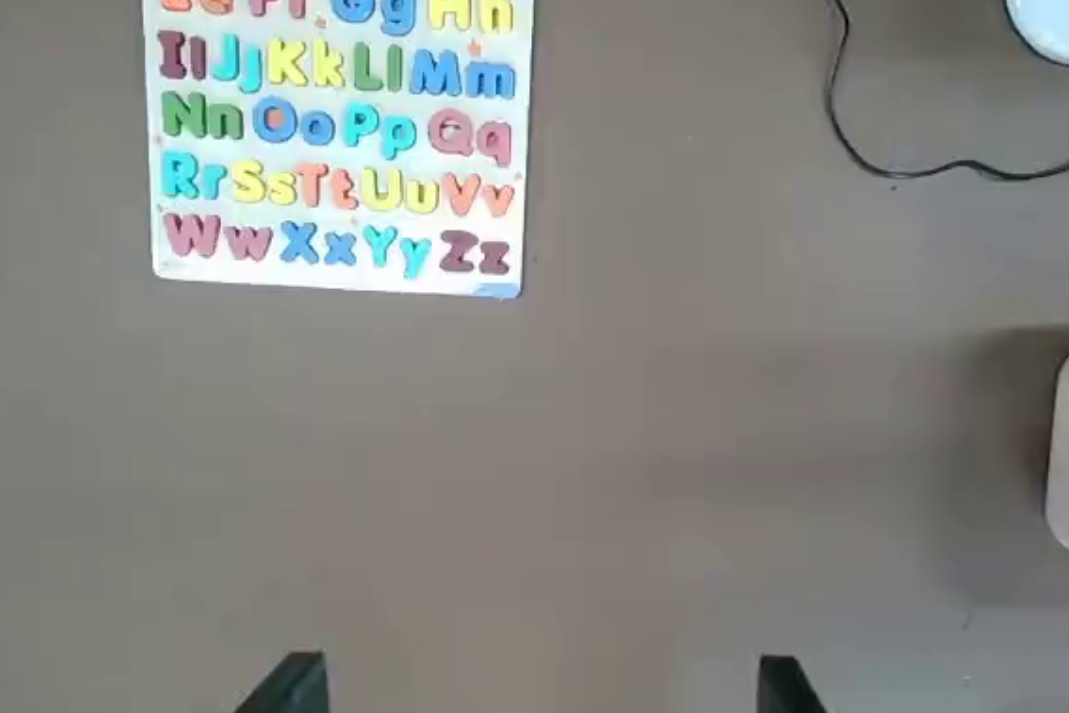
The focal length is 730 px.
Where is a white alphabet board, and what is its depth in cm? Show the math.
Location: (340, 136)
Edges: (148, 132), (526, 132)
Apparent size = 526 - 148 = 378 px
Actual size ≈ 30.1 cm
Depth = focal length × actual size / apparent size = 730 × 30.1 / 378 = 58.1 cm
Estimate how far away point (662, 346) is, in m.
0.619
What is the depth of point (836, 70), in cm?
58.1
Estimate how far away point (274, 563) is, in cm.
64.6
